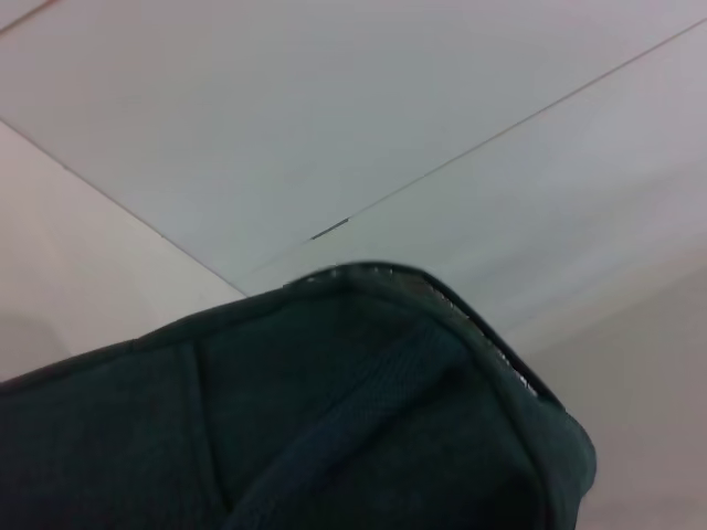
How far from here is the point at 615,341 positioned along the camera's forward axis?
172.3 centimetres

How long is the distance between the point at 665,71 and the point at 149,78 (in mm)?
547

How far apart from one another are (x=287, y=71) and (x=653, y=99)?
1.567ft

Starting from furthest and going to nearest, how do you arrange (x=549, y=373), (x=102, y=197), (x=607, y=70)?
1. (x=549, y=373)
2. (x=607, y=70)
3. (x=102, y=197)

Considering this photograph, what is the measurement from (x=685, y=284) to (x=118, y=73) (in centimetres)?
164.5

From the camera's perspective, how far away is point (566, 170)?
828mm

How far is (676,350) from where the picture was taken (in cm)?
168.9

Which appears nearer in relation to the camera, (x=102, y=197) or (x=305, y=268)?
(x=102, y=197)

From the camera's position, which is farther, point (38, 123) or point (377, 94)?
point (377, 94)

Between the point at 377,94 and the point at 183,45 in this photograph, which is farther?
the point at 377,94

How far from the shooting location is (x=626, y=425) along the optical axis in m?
1.675

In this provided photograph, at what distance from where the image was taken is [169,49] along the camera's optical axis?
0.426m

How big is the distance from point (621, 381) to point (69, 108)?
158.1 centimetres

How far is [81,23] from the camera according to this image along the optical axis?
0.386m

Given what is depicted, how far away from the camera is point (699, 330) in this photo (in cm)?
168.9

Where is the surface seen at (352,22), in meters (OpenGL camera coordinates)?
(0.004, 0.171, -0.470)

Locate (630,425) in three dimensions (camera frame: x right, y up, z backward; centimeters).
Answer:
(69.8, -38.8, -167.3)

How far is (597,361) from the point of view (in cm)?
172.2

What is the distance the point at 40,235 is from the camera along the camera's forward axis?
0.396m

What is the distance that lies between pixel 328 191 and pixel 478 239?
326mm

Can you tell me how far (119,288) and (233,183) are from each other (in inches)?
6.01

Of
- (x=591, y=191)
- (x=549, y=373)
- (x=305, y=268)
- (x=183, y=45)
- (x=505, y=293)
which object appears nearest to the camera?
(x=183, y=45)

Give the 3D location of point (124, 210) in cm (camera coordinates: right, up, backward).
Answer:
(-17.8, 4.7, -54.3)
